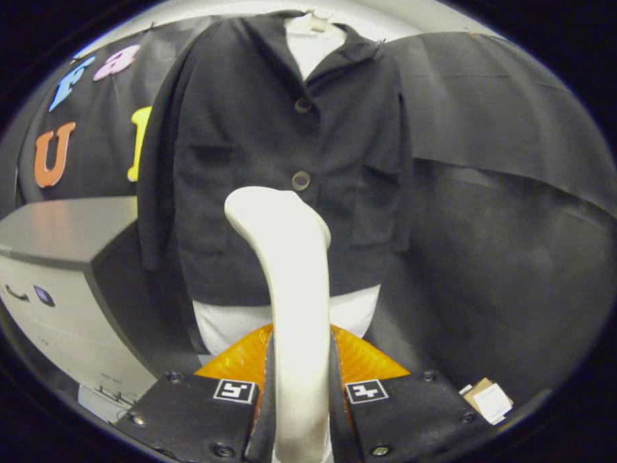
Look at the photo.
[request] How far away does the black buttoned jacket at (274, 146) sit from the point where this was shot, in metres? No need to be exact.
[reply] approx. 0.25 metres
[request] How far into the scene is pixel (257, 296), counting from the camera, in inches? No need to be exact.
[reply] approx. 11 inches
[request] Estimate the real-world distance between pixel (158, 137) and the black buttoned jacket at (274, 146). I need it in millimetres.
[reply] approx. 178 millimetres
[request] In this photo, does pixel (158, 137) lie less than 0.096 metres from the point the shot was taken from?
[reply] no
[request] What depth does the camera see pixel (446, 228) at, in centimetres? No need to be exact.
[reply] approx. 53 centimetres
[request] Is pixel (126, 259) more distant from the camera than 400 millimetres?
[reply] no
